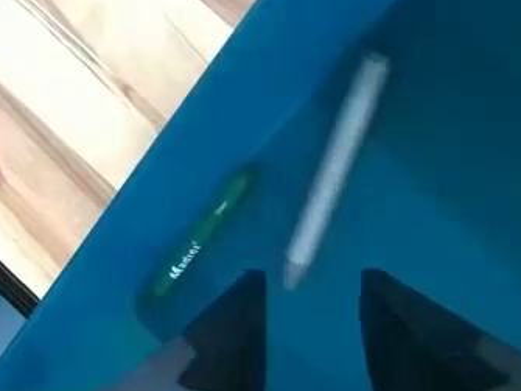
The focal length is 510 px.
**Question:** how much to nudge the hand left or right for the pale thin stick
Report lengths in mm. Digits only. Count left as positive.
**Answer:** -10

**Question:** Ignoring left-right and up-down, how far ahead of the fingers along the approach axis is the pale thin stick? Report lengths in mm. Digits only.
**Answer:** 63

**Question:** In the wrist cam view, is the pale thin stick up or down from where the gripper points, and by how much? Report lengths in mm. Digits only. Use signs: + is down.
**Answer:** -8

